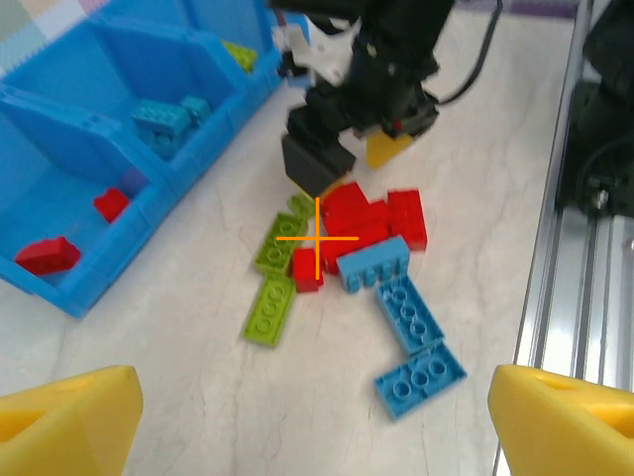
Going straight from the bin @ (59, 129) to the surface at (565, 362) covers 512 millimetres.
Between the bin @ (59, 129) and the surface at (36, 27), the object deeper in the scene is the surface at (36, 27).
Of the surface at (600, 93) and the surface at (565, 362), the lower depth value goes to the surface at (565, 362).
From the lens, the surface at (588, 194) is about 373 millimetres away.
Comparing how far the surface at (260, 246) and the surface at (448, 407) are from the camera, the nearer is the surface at (448, 407).
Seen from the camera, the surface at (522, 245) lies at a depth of 366 millimetres.
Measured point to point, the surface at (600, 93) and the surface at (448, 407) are 330 millimetres apart.
